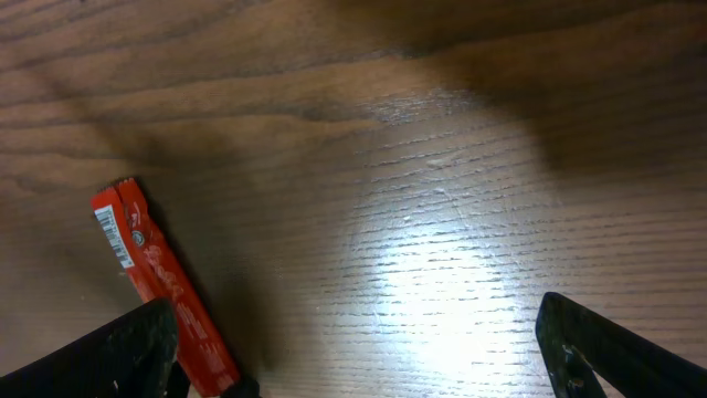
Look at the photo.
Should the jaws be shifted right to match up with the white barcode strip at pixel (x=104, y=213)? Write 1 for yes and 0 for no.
0

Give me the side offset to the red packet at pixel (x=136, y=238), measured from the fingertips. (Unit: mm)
Left 106 millimeters

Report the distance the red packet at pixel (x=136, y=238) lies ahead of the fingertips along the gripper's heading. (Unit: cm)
7.8 centimeters

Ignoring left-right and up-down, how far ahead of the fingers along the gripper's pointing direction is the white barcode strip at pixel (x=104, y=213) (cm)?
8.4 centimeters

